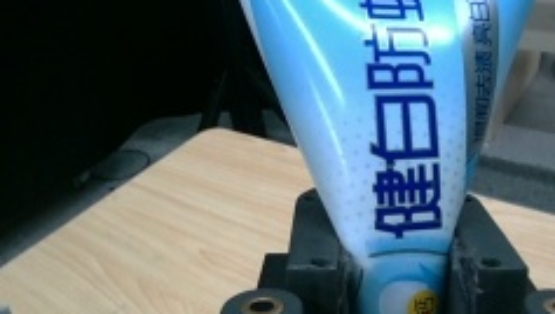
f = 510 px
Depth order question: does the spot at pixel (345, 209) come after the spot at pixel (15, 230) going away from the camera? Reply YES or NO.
NO

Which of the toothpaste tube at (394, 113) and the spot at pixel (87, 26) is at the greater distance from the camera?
spot at pixel (87, 26)

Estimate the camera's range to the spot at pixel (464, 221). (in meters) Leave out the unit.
0.08

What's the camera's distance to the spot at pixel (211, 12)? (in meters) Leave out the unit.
1.58

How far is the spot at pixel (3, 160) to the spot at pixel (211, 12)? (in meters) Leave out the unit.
0.70

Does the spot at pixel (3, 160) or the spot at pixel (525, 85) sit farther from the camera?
spot at pixel (525, 85)

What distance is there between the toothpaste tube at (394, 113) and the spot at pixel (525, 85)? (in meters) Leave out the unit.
1.98

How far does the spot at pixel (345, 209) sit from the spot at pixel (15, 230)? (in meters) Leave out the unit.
1.68

